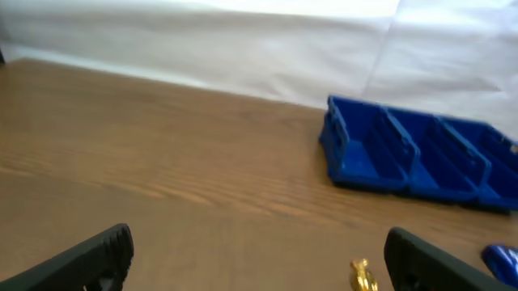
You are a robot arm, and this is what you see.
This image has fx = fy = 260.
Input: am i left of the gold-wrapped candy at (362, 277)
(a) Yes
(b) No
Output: (a) Yes
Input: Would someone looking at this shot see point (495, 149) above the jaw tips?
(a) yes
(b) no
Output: (a) yes
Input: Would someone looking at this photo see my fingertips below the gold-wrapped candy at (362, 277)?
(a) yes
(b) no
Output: (b) no
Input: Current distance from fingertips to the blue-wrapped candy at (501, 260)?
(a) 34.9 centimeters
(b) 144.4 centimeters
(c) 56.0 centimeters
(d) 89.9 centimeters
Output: (a) 34.9 centimeters
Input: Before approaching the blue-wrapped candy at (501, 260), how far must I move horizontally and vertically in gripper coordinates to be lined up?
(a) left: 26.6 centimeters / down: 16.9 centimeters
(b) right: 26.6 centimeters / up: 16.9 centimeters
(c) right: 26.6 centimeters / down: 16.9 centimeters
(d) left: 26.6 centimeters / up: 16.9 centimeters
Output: (c) right: 26.6 centimeters / down: 16.9 centimeters
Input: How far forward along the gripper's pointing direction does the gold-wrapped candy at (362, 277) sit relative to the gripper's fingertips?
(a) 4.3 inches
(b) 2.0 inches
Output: (a) 4.3 inches
